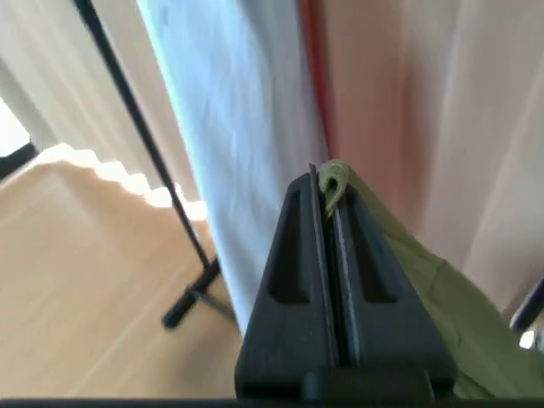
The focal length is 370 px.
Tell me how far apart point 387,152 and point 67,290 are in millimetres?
1056

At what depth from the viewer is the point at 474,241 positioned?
26.11 inches

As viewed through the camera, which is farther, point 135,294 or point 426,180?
point 135,294

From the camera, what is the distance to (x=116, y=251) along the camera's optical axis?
4.032 ft

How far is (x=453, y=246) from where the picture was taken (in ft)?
2.310

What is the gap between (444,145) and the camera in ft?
1.836

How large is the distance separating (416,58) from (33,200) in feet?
5.062

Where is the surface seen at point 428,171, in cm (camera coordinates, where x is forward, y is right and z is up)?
(61.2, 27.0, 5.5)

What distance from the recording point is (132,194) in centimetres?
138.8

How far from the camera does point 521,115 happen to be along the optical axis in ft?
1.520

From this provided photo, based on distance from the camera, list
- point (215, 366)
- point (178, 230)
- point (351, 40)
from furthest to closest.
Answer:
point (178, 230) → point (215, 366) → point (351, 40)

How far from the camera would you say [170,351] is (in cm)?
94.7

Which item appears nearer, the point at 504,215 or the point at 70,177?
the point at 504,215

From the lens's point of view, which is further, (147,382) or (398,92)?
(147,382)

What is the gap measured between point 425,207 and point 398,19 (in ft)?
1.137

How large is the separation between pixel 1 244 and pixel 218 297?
913 mm

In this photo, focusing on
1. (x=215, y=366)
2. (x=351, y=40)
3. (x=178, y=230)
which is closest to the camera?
(x=351, y=40)

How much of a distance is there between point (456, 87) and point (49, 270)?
129.7 cm

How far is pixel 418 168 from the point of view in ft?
2.018

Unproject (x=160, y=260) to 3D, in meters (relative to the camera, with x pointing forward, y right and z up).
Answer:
(1.158, -0.341, -0.175)

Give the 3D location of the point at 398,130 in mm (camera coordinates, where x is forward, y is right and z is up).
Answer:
(587, 208, 119)

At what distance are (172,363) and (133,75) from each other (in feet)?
2.263

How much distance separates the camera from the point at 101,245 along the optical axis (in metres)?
1.261
